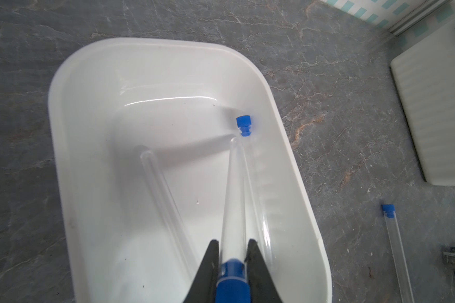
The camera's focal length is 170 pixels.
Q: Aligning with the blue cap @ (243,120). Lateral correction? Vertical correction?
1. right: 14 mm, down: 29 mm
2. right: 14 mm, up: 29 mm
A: 2
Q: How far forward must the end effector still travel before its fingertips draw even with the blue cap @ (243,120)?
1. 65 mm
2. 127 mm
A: 2
